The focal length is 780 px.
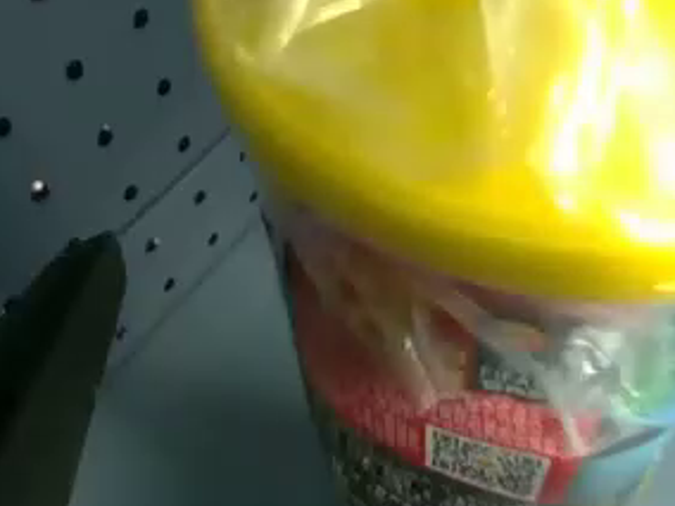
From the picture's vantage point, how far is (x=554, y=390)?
77 mm

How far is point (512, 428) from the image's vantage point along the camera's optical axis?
0.08 metres

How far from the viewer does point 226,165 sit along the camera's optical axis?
0.31m

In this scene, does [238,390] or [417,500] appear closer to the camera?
[417,500]

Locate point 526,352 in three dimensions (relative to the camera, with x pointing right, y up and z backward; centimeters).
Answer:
(1.8, -0.9, -7.2)

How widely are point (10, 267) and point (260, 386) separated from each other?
0.09 meters

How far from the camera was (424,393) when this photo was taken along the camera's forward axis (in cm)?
8.3

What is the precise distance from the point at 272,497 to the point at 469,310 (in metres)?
0.20

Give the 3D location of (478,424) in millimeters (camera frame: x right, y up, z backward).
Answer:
(15, -19, -84)

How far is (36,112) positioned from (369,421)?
0.547ft

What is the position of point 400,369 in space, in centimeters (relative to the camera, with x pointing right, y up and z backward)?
(0.7, -1.2, -8.2)

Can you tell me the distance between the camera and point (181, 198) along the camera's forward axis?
291mm

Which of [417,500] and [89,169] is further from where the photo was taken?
[89,169]

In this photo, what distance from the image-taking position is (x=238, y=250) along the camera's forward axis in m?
0.32

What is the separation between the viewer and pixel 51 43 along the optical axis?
0.721 ft

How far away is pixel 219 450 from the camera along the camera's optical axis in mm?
264

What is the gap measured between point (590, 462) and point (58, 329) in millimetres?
68

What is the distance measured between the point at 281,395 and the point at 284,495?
3.6cm

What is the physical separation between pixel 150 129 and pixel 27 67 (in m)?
0.05

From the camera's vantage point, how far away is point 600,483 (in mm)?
97

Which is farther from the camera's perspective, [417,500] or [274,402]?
[274,402]
